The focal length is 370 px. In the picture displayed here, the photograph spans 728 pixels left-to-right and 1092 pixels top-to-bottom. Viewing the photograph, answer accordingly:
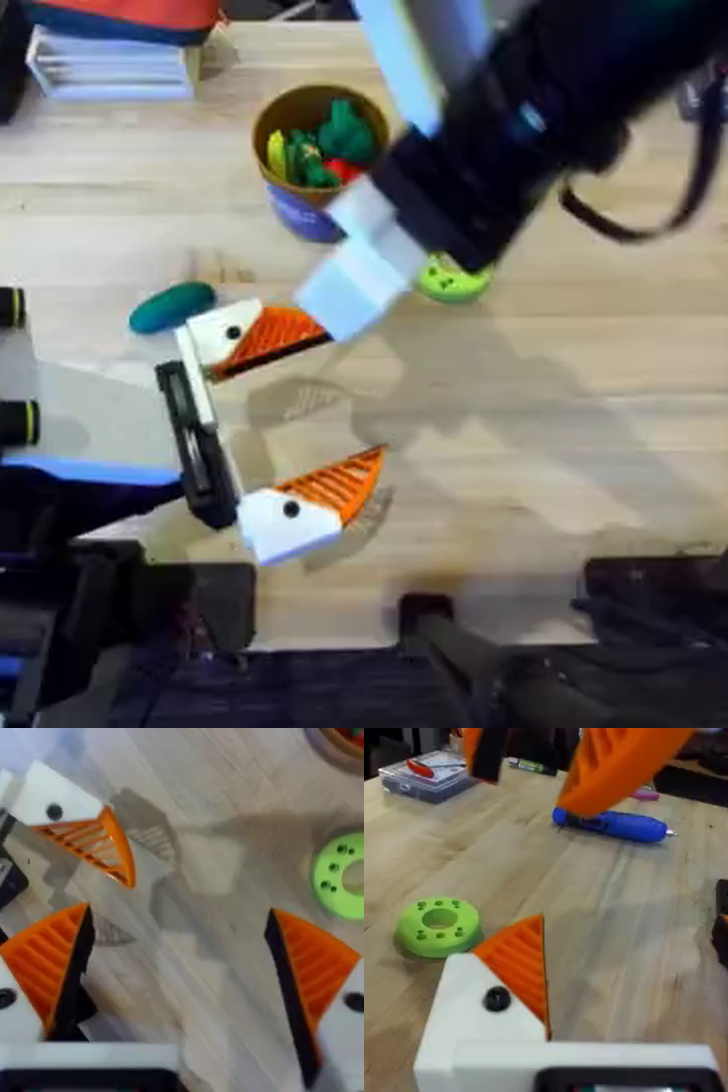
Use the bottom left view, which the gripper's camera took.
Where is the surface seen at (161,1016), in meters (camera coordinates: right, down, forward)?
(-0.025, 0.129, 0.447)

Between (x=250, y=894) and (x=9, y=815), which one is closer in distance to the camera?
(x=9, y=815)

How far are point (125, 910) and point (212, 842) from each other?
4.98 inches

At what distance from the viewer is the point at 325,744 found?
0.366 metres

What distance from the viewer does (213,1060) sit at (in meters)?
0.448

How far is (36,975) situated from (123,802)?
0.997ft

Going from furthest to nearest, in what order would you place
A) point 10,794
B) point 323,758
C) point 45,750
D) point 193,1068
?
point 193,1068 → point 45,750 → point 323,758 → point 10,794

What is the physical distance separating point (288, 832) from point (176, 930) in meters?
0.162

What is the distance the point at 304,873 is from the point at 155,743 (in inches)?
8.23

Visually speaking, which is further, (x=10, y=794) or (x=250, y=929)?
(x=250, y=929)

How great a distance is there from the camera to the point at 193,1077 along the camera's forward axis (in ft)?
1.493

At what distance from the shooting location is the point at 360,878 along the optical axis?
381 mm

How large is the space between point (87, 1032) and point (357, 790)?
415 mm

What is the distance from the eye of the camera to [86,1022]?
1.526 feet

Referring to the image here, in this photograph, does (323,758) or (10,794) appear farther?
(323,758)

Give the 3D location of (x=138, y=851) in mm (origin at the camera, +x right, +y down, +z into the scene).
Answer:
(-48, -65, 413)

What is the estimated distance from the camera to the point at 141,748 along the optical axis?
39.1 centimetres

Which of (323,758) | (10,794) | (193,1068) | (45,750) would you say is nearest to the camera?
(10,794)

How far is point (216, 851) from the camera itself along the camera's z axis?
401 millimetres

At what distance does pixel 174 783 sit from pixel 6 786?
0.205m

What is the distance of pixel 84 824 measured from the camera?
0.247 metres

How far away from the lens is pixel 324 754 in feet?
1.208

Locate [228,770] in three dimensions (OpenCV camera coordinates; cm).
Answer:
(4.8, -14.5, 38.3)
